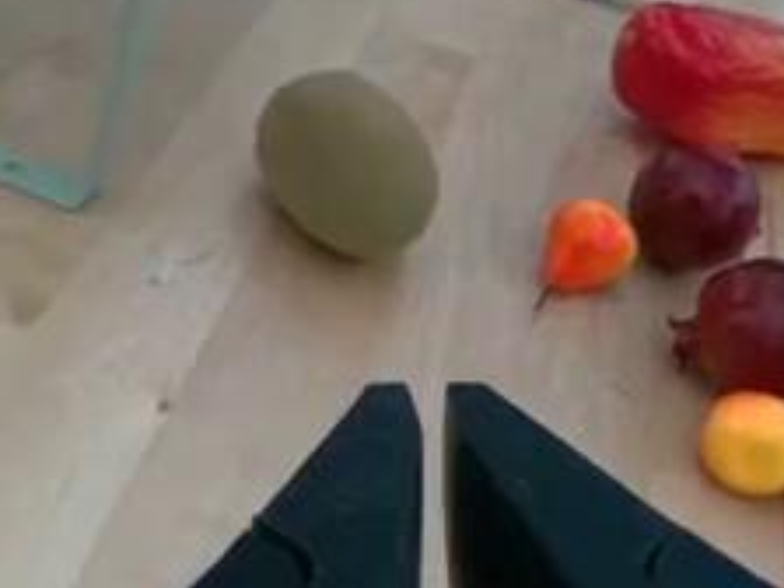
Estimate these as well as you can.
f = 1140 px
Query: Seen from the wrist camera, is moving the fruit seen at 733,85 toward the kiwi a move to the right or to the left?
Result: left
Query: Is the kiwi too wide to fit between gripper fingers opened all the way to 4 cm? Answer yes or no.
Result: yes
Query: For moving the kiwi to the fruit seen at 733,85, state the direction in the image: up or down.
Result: up
